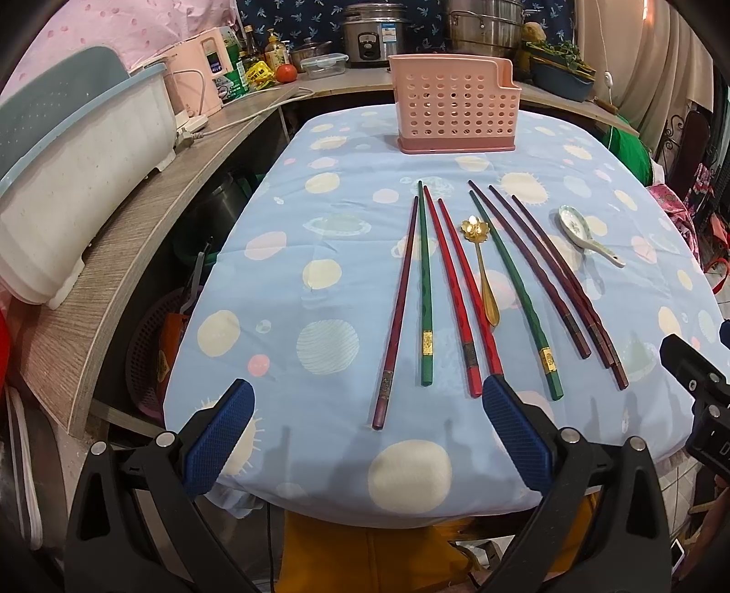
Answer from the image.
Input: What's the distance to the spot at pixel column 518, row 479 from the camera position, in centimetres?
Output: Estimated at 13.2 cm.
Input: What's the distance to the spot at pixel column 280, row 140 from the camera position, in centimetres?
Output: Estimated at 65.7 cm.
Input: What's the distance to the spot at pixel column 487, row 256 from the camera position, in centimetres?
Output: Estimated at 23.9 cm.
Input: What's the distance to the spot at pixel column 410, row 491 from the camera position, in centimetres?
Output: Estimated at 14.2 cm.
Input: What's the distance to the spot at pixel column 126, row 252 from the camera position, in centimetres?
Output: Estimated at 21.8 cm.
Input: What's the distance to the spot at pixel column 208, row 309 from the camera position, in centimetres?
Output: Estimated at 24.4 cm.
